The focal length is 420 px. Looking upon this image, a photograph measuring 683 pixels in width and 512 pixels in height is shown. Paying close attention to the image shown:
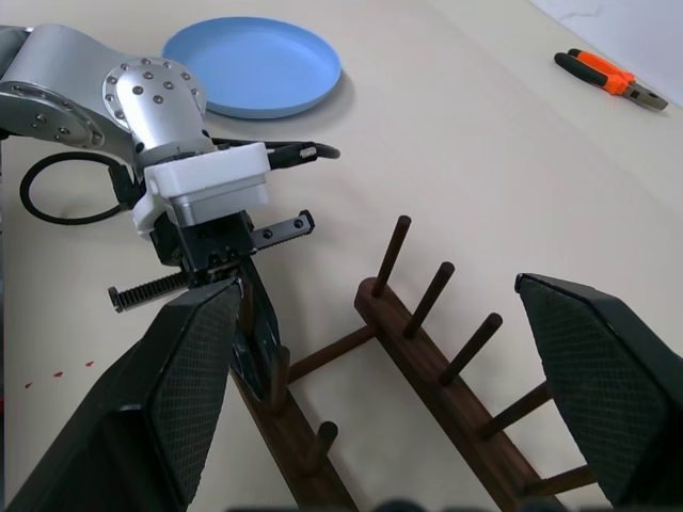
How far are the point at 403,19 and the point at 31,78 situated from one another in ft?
1.63

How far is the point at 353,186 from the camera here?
0.37m

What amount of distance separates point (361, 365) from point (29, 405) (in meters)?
0.20

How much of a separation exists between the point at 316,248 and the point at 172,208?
0.508ft

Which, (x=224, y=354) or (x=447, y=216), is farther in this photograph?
(x=447, y=216)

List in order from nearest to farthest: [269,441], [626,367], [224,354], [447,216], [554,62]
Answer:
[626,367]
[224,354]
[269,441]
[447,216]
[554,62]

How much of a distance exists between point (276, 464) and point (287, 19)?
509 mm

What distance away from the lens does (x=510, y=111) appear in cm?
48.2

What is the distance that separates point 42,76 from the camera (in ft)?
0.71

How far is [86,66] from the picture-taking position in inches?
9.08

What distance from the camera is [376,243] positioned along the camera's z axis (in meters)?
0.34

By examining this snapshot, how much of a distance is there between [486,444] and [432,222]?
0.18 metres

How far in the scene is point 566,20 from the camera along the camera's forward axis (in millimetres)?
620

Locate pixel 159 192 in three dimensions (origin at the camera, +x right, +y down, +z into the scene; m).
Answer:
(-0.078, -0.028, 0.184)

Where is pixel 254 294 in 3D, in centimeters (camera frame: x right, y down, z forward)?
(-4.4, 2.0, 22.3)

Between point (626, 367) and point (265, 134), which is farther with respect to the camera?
point (265, 134)

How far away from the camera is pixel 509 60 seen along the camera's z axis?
1.802ft

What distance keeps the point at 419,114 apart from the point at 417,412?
0.31m

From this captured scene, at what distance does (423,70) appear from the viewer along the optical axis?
503 mm

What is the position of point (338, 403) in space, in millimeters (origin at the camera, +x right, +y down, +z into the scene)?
(1, 91, 262)

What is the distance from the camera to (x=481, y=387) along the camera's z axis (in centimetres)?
28.1

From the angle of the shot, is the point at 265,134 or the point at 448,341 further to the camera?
the point at 265,134

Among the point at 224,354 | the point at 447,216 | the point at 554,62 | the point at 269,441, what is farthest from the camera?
the point at 554,62
